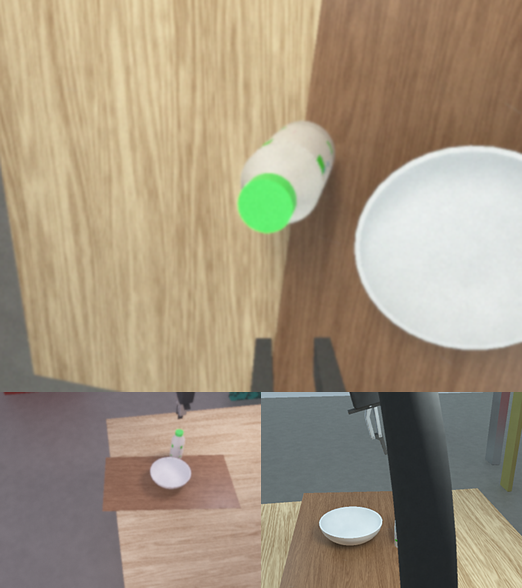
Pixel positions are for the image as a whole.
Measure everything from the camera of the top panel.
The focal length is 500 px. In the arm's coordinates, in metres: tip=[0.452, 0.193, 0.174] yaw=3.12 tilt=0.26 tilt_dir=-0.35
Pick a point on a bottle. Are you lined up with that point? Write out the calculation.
Bottle: at (285, 177)
Going straight down, the gripper lands at: (344, 181)
Offset right in the image ≈ -0.024 m
Offset up in the image ≈ 0.032 m
Image right, in the arm's axes = (cos(yaw), sin(yaw)) = (cos(3.12), sin(3.12)) = (-1.000, 0.022)
Image up, in the arm's axes = (-sin(yaw), cos(yaw)) = (-0.022, -1.000)
Move = offset right × image right + offset up × image up = -0.024 × (-1.000, 0.022) + 0.032 × (-0.022, -1.000) = (0.023, -0.033) m
Target = tip + move = (0.452, 0.193) + (0.023, -0.033) = (0.475, 0.160) m
Length of the move = √(0.023² + (-0.033)²) = 0.040 m
Lined up (within 0.02 m)? 0.040 ≥ 0.02, so no
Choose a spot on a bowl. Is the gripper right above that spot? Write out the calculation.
Bowl: at (475, 247)
Going straight down, the gripper lands at: (344, 181)
Offset right in the image ≈ 0.094 m
Offset up in the image ≈ -0.043 m
Image right, in the arm's axes = (cos(yaw), sin(yaw)) = (cos(3.12), sin(3.12)) = (-1.000, 0.022)
Image up, in the arm's axes = (-sin(yaw), cos(yaw)) = (-0.022, -1.000)
Move = offset right × image right + offset up × image up = 0.094 × (-1.000, 0.022) + (-0.043) × (-0.022, -1.000) = (-0.093, 0.045) m
Target = tip + move = (0.452, 0.193) + (-0.093, 0.045) = (0.359, 0.238) m
Length of the move = √((-0.093)² + 0.045²) = 0.103 m
Lined up (within 0.02 m)? 0.103 ≥ 0.02, so no
